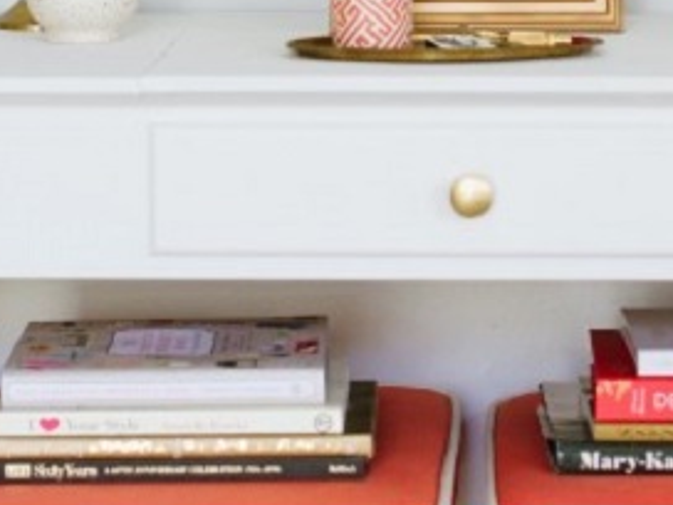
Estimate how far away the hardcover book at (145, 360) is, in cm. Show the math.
Endpoints: (3, 368), (330, 360)
Physical size ≈ 26.1 cm
Size in pixels = √((330 - 3)² + (368 - 360)²) = 327 px
Focal length ≈ 2660 px
Depth = focal length × physical size / size in pixels = 2660 × 26.1 / 327 = 212.3 cm
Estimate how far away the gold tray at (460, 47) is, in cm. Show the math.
Endpoints: (288, 49), (594, 49)
Physical size ≈ 24.8 cm
Size in pixels = 594 - 288 = 306 px
Depth = focal length × physical size / size in pixels = 2660 × 24.8 / 306 = 215.6 cm
